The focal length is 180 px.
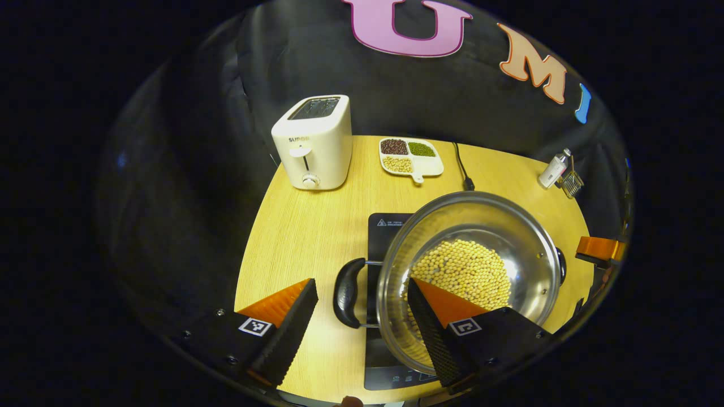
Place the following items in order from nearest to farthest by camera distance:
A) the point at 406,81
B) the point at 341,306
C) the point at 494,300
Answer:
the point at 341,306 < the point at 494,300 < the point at 406,81

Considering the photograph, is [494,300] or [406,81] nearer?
[494,300]

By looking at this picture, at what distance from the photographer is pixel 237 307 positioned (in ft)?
0.68

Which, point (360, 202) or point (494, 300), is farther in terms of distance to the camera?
point (360, 202)

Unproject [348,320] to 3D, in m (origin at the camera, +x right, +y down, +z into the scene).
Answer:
(-0.012, 0.117, 0.134)

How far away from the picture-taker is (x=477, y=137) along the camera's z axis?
45.3 centimetres

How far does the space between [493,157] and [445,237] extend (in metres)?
0.46

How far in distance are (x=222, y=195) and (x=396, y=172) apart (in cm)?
44.4

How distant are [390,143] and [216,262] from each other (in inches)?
23.11

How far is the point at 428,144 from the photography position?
18.37 inches

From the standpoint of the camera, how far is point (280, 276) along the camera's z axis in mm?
255

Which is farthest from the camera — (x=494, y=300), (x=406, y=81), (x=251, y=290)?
(x=406, y=81)

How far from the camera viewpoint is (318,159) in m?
0.29

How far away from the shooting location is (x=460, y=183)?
388 mm

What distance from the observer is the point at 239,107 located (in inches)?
13.43

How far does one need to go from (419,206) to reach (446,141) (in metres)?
0.31

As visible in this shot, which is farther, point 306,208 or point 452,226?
point 306,208

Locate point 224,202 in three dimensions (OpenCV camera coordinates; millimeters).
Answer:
(-366, -14, 383)

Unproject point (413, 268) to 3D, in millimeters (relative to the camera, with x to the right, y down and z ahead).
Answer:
(68, 93, 220)

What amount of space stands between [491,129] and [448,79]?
0.24 m

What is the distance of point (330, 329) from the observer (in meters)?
0.20

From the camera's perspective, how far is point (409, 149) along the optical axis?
1.450 feet

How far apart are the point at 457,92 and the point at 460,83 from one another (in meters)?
0.03
